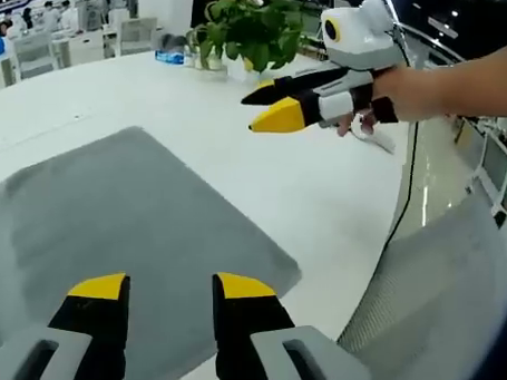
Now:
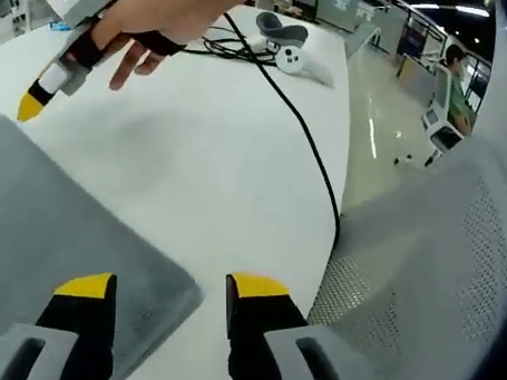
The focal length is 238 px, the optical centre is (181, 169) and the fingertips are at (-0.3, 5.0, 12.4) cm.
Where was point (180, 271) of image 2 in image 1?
[288, 258]
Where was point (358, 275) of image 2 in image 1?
[394, 297]
